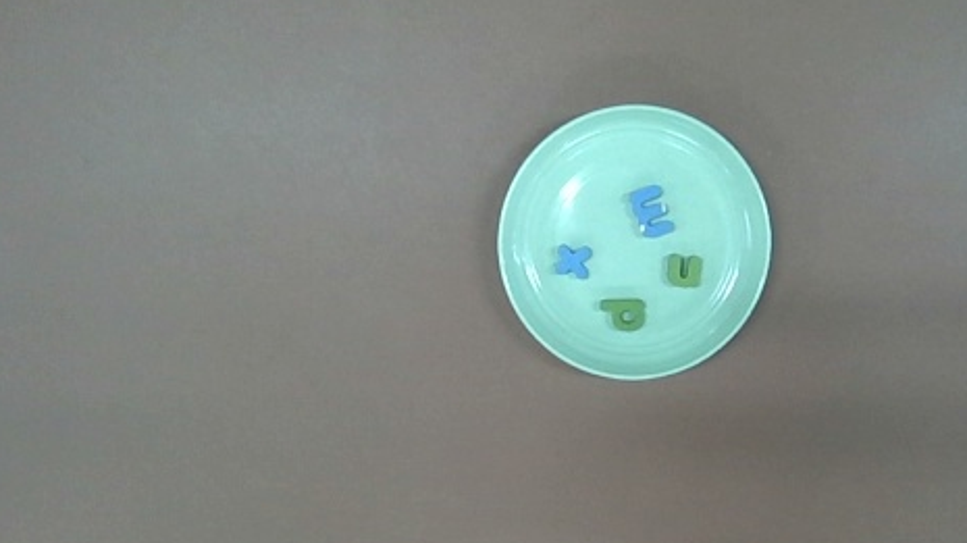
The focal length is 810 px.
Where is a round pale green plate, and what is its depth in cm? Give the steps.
Pixel: (637, 236)
Edges: (538, 339), (731, 146)
Size in the image = √((731 − 538)² + (339 − 146)²) = 273 px
Physical size ≈ 20.0 cm
Depth = focal length × physical size / size in the image = 810 × 20.0 / 273 = 59.3 cm
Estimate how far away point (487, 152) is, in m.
0.603
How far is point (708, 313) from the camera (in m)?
0.618
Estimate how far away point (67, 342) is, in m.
0.624
